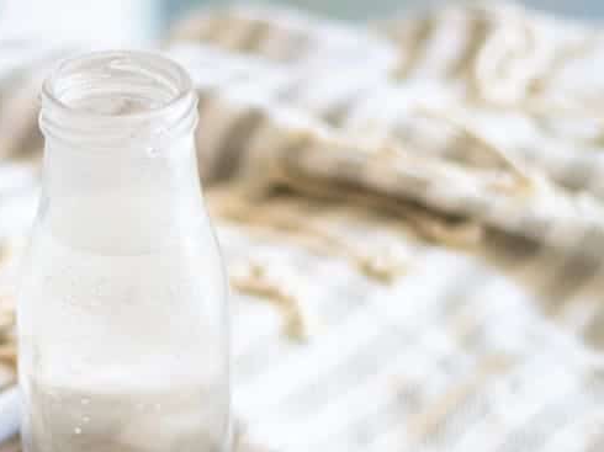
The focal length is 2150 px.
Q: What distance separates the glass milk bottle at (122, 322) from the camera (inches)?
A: About 25.3 in from the camera.
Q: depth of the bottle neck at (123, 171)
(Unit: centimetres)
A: Maybe 62.0 cm.
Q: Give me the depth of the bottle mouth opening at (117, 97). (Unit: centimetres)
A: Roughly 63.6 cm from the viewpoint.
